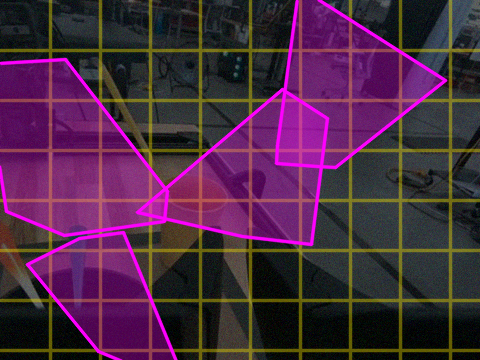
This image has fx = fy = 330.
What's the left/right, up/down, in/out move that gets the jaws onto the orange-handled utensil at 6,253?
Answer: Estimate: 174 millimeters to the left, 93 millimeters down and 137 millimeters forward.
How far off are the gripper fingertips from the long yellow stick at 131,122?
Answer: Looks like 236 millimeters.
